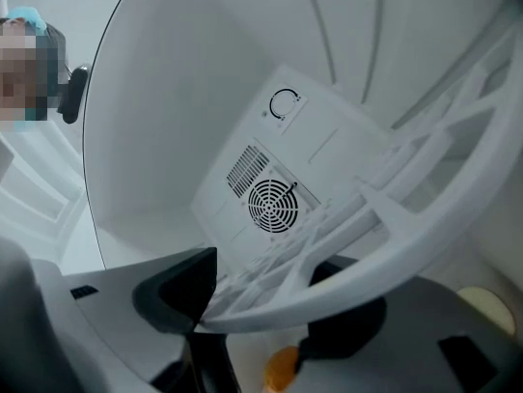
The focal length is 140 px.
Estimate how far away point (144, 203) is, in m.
0.220
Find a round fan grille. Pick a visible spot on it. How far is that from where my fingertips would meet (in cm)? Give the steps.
Where the fingertips would meet: at (247, 247), depth ~ 10.7 cm
Round fan grille: at (273, 205), depth ~ 20.6 cm
Forward = object depth - fingertip depth = 20.6 - 10.7 = 9.9 cm
Right of the fingertips ~ 3.1 cm
Down from the fingertips ~ -1.6 cm
Straight-line distance = sqrt(forward**2 + right**2 + down**2) = sqrt(9.9**2 + 3.1**2 + (-1.6)**2) = 10.5 cm
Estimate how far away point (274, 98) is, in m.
0.199
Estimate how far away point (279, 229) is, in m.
0.204
